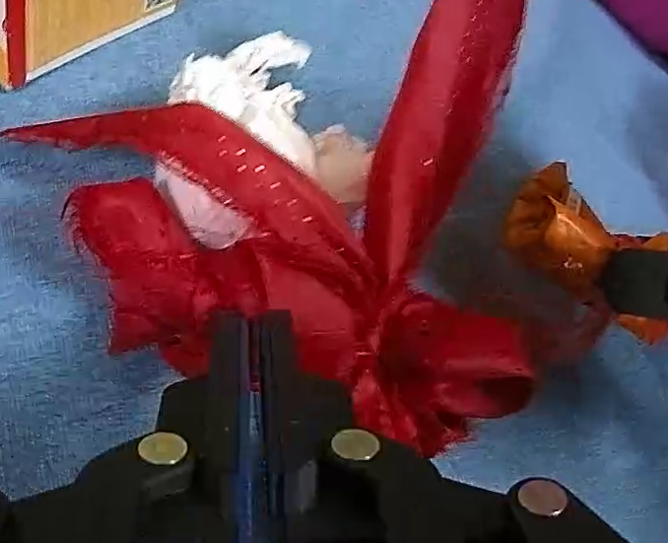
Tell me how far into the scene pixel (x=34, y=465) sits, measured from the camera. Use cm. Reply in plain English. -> That's 12.6cm.
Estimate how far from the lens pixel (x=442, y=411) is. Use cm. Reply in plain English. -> It's roughly 14.9cm from the lens.
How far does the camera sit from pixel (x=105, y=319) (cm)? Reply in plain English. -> Pixel (x=105, y=319) sits about 15.2cm away.
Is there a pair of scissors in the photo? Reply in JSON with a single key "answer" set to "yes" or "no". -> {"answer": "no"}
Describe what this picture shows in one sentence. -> A black gripper reaches toward a red ribbon bow on a blue surface, with a crumpled white item behind it and a crinkled orange wrapper-like item to the right.
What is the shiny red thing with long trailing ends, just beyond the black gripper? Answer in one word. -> Ribbon
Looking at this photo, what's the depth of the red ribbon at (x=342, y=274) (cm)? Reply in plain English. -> 13.9cm.
